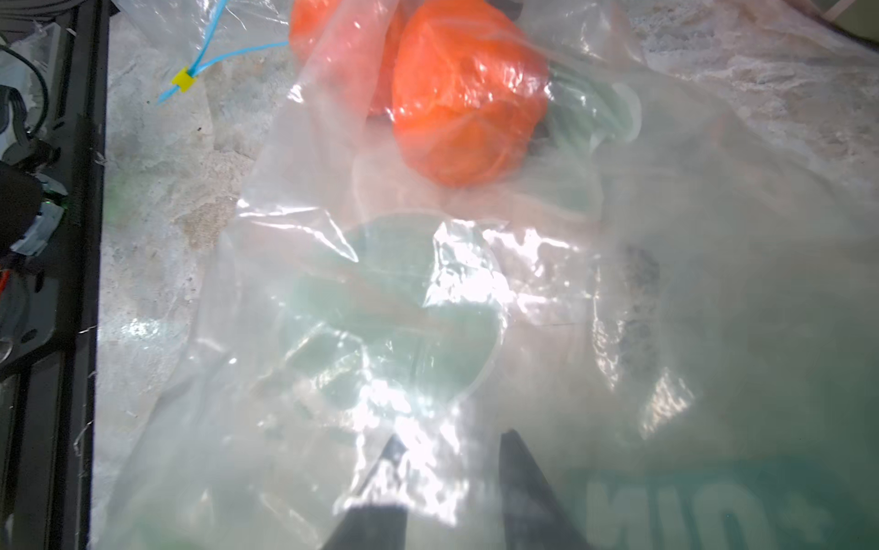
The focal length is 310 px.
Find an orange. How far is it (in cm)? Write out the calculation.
Position in the image: (471, 77)
Edge pixels: (393, 93), (546, 93)
Apparent size = 546 - 393 = 153 px
Actual size ≈ 6.7 cm
Distance = focal length * actual size / apparent size = 310 * 6.7 / 153 = 13.6 cm
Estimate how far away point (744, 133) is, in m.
0.156
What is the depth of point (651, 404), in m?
0.124
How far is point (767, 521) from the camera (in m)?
0.107
